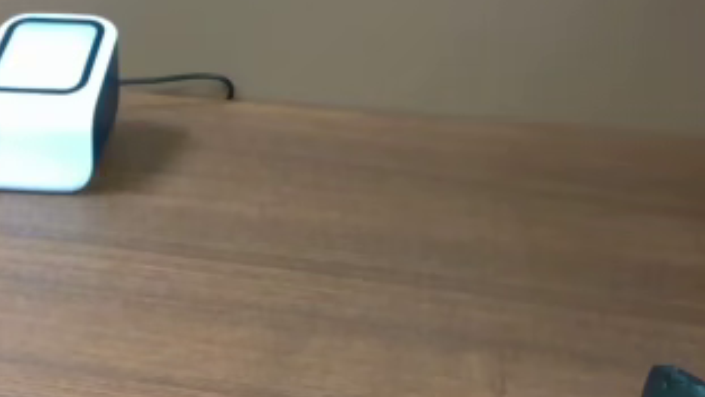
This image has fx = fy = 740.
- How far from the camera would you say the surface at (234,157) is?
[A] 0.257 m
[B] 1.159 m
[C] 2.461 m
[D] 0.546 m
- D
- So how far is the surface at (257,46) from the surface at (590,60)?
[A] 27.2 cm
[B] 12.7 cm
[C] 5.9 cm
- A
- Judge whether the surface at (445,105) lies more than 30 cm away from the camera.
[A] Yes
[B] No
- A
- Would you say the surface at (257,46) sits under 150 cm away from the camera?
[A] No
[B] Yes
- B
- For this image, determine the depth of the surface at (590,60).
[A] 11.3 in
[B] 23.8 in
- B
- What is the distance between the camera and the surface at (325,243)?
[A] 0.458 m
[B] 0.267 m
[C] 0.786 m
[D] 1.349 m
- A
